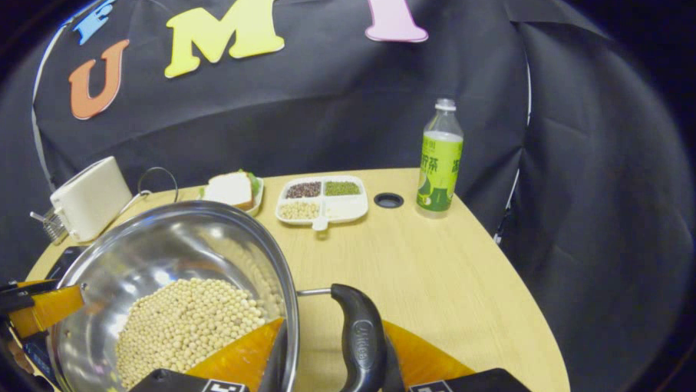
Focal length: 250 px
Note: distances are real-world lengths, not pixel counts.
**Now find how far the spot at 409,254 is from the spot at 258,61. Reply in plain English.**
Going straight from the spot at 258,61 to the spot at 409,254 covers 63.9 centimeters.

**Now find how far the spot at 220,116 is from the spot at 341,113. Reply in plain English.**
Going straight from the spot at 341,113 to the spot at 220,116 covers 33.4 centimeters.

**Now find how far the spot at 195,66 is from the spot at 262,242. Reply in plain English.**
Going straight from the spot at 262,242 to the spot at 195,66 covers 68.8 centimeters.

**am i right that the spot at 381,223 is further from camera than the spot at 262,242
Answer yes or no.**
Yes

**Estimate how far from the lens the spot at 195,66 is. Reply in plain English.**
The spot at 195,66 lies at roughly 51.4 centimeters from the camera.

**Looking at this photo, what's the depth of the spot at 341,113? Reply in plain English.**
Looking through the camera, the spot at 341,113 is about 64.3 centimeters away.

